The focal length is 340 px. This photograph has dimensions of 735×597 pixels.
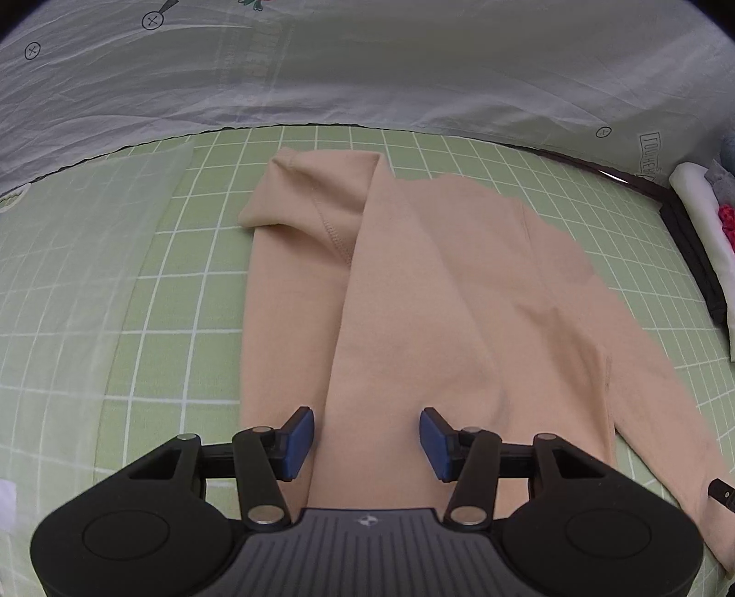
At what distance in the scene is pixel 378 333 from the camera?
0.531 ft

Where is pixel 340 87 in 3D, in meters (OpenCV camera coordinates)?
(-0.031, -0.289, 0.319)

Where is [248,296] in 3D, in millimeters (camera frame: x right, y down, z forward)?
(-72, -24, 198)

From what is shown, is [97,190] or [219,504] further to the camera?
[97,190]

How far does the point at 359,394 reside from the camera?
0.499ft

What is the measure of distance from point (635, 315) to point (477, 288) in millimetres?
189

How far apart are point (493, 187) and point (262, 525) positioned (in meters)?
0.36

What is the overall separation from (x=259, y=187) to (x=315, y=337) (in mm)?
123

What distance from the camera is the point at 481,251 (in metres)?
0.26

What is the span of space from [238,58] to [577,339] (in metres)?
0.43

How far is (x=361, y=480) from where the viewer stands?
14.0 centimetres

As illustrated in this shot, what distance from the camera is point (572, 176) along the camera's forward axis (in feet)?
1.24

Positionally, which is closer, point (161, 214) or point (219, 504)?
point (219, 504)

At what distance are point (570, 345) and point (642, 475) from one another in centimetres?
12.7

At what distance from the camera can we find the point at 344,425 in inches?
5.77

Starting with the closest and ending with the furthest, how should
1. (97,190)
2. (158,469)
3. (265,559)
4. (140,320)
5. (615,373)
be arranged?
1. (265,559)
2. (158,469)
3. (140,320)
4. (615,373)
5. (97,190)

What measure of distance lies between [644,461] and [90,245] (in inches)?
19.33

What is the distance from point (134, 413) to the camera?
0.542ft

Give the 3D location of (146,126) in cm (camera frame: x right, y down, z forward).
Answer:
(-27.2, -25.9, 29.7)

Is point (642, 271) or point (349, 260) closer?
point (349, 260)

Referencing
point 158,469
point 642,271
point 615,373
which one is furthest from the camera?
point 642,271

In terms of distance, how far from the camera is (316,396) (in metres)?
0.17

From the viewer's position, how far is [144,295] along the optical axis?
7.98 inches
